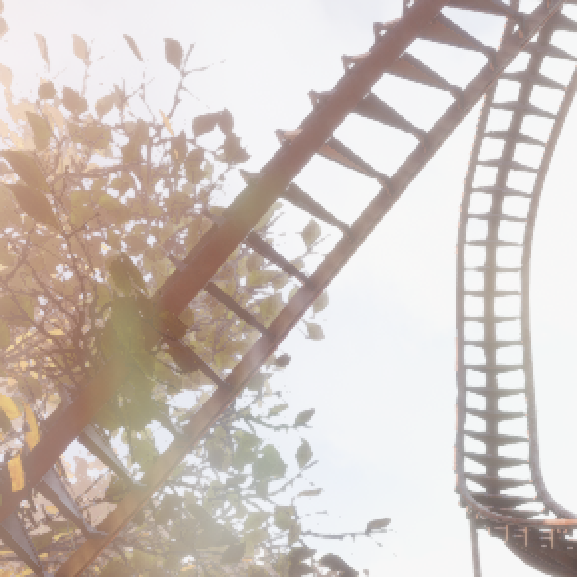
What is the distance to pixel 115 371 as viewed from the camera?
28.4 ft

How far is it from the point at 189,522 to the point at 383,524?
534 centimetres

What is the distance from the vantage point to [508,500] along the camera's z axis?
16.1m

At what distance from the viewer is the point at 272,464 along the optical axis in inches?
447

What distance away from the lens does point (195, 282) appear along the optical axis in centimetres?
878

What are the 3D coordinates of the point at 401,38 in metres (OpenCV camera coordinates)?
(1.69, -3.56, 9.64)

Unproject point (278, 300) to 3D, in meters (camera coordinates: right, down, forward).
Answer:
(-0.19, 0.38, 15.13)

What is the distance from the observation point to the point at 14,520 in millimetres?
9157

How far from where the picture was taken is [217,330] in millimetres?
15601

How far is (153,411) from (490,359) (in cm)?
1457

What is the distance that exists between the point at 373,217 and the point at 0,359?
6064mm

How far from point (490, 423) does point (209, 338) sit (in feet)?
30.6

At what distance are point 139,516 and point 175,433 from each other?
2.10m

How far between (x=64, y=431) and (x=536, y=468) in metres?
12.9

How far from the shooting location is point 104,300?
31.5 ft

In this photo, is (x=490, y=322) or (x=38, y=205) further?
(x=490, y=322)

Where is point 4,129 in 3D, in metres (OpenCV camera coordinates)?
(-7.48, -4.06, 18.12)

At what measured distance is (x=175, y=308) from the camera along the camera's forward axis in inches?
344

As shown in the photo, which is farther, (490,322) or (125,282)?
(490,322)

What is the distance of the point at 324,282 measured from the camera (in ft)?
29.6
